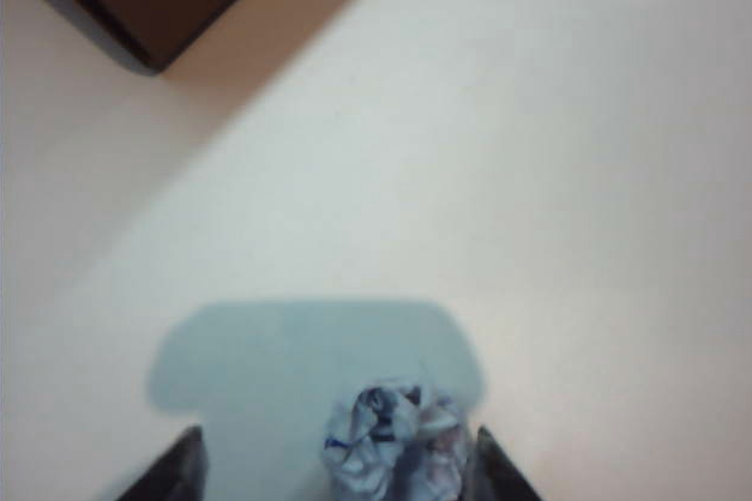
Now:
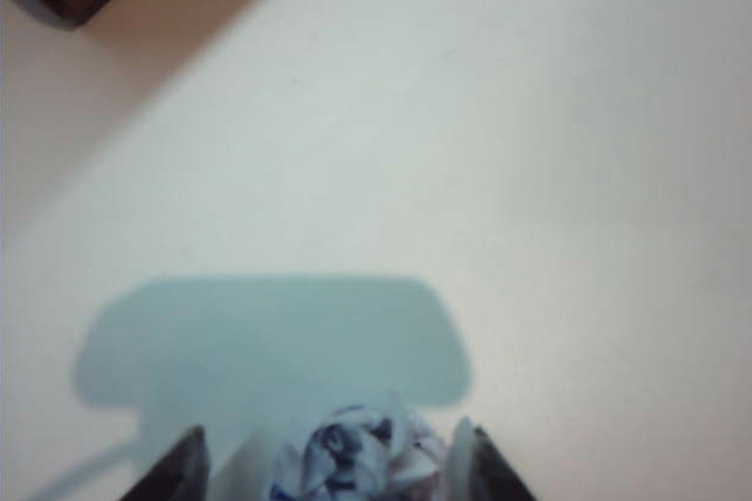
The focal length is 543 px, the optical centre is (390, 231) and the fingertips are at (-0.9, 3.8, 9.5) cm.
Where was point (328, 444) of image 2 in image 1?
[371, 404]
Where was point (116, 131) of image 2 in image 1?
[190, 160]
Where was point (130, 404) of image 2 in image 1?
[194, 409]
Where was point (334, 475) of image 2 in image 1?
[376, 427]
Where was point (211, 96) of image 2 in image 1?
[269, 130]
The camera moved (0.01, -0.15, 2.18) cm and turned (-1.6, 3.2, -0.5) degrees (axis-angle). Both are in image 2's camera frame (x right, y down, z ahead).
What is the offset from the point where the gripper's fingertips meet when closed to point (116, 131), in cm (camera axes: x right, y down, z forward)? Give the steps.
Same point in image 1: (190, 160)
Lens distortion: small
With the camera's turn undone = (190, 160) rotated by (1.6, -3.2, 0.5) degrees = (155, 141)
Parallax in x = 155 − 116 = 39 px
Pixels from centre = 155 − 390 = -235 px
Depth = (focal length × move right − pixels from centre × move ahead) ÷ parallax = (543 × 0.01 − (-235) × 2.18) ÷ 39 = (5.43 − (-512.3)) ÷ 39 = 517.73 ÷ 39 = 13.3 cm
Right of the camera = (x − centre x) × depth ÷ focal length = (116 − 390) × 13.3 ÷ 543 = -6.7 cm
Down from the camera = (y − centre y) × depth ÷ focal length = (131 − 231) × 13.3 ÷ 543 = -2.4 cm
From the fingertips = (right, down, depth) − fingertips = (-6.7, -2.4, 13.3) − (-0.9, 3.8, 9.5) = (-5.8, -6.2, 3.8) cm
Between the fingers? no
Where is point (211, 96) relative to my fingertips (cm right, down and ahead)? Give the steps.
Same point in image 1: (269, 130)
Lens distortion: small
With the camera's turn undone = (269, 130) rotated by (1.6, -3.2, 0.5) degrees = (237, 111)
Parallax in x = 237 − 211 = 26 px
Pixels from centre = 237 − 390 = -153 px
Depth = (focal length × move right − pixels from centre × move ahead) ÷ parallax = (543 × 0.01 − (-153) × 2.18) ÷ 26 = (5.43 − (-333.54)) ÷ 26 = 338.97 ÷ 26 = 13.0 cm
Right of the camera = (x − centre x) × depth ÷ focal length = (211 − 390) × 13.0 ÷ 543 = -4.3 cm
Down from the camera = (y − centre y) × depth ÷ focal length = (96 − 231) × 13.0 ÷ 543 = -3.2 cm
From the fingertips = (right, down, depth) − fingertips = (-4.3, -3.2, 13.0) − (-0.9, 3.8, 9.5) = (-3.4, -7.0, 3.5) cm
Between the fingers? no
